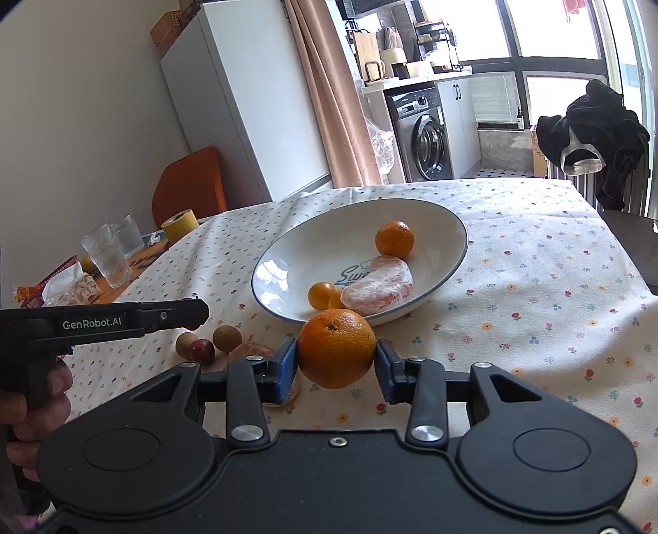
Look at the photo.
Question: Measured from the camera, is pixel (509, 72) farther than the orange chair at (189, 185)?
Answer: yes

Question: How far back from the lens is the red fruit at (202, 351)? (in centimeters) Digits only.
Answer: 25.2

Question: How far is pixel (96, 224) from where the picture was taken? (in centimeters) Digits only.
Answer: 106.0

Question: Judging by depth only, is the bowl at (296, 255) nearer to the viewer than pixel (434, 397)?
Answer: no

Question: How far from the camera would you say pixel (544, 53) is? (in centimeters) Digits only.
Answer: 156.1

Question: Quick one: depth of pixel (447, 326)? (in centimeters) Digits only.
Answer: 22.3

